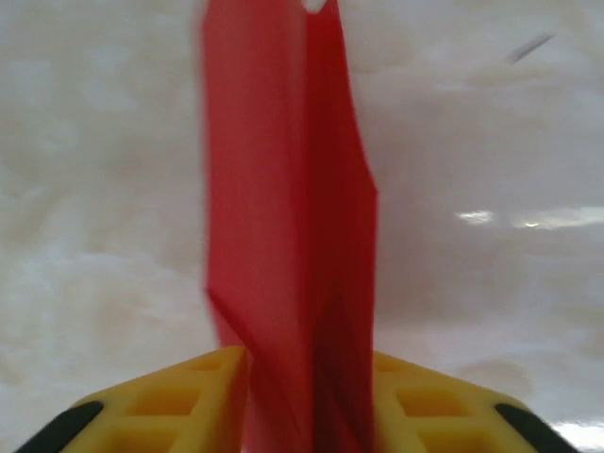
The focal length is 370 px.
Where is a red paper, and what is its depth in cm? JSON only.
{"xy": [293, 192], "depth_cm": 12.0}
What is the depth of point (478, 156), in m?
0.12
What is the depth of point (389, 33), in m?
0.12
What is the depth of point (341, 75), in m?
0.12
